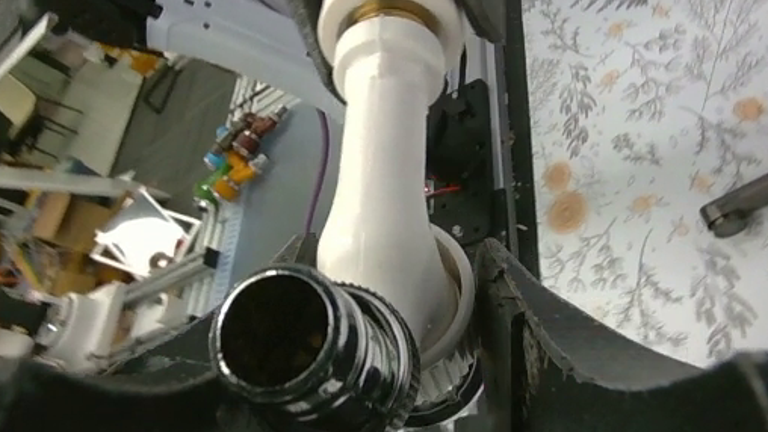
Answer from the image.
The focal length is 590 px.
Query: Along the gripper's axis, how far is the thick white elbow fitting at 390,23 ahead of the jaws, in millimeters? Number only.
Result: 33
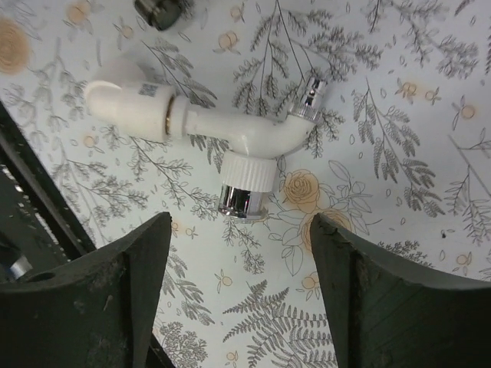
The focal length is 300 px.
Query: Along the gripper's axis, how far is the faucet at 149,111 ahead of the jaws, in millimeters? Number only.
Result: 70
